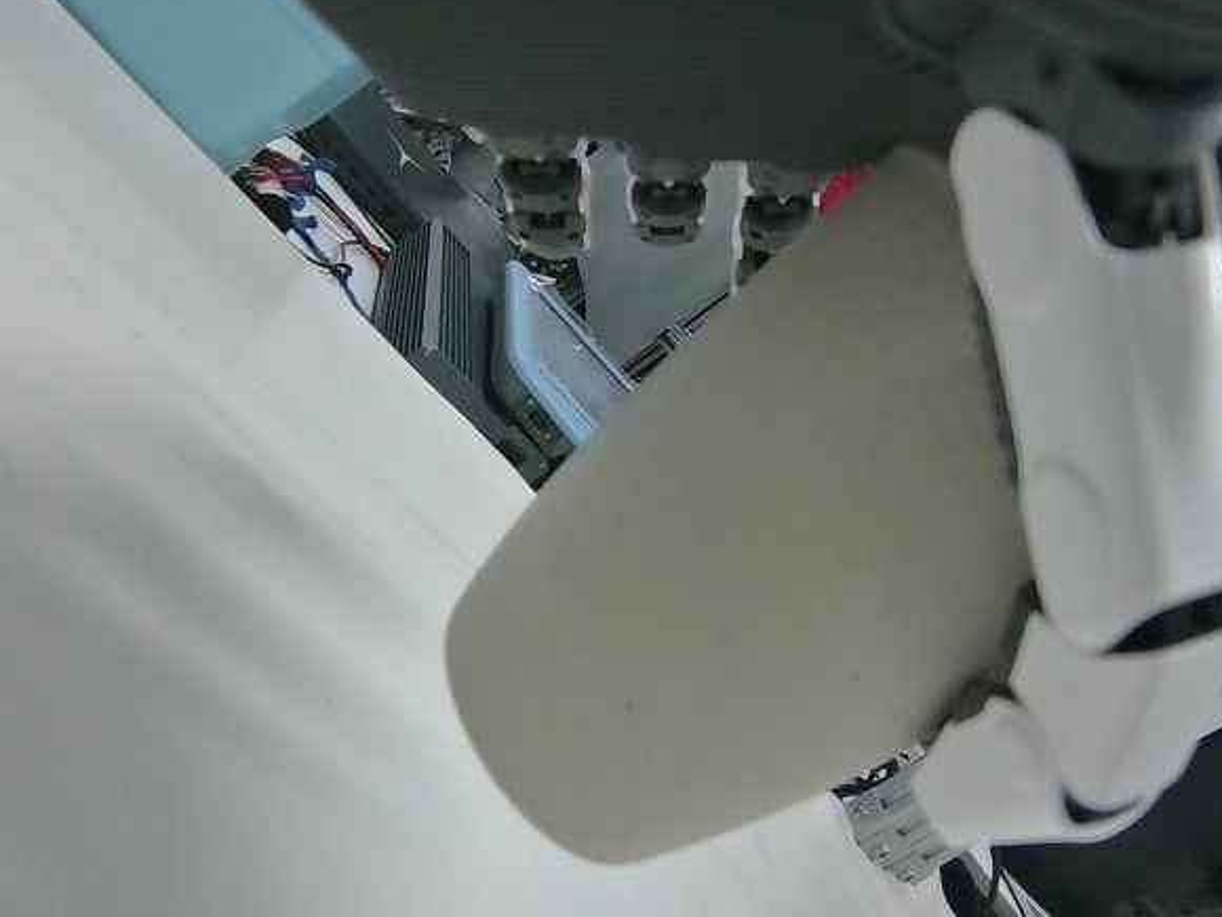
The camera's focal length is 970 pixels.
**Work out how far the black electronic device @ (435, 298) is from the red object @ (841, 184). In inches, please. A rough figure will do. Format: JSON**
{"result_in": 21}

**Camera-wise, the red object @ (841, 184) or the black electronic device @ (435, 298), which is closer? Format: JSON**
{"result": "red object"}

